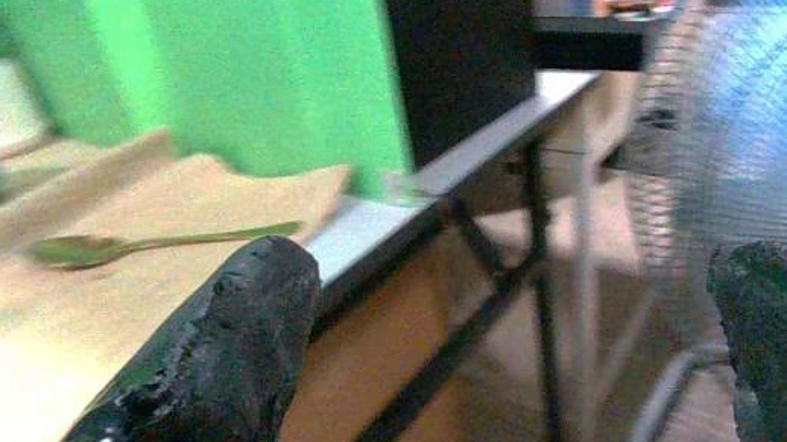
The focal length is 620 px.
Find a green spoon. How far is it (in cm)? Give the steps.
Pixel: (137, 242)
Edge pixels: (32, 256), (293, 234)
Size in pixels = √((293 − 32)² + (256 − 234)²) = 262 px
Real size ≈ 18.7 cm
Depth = focal length × real size / size in pixels = 620 × 18.7 / 262 = 44.3 cm
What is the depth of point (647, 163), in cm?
43.2
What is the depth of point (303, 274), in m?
0.096
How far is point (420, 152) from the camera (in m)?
0.447
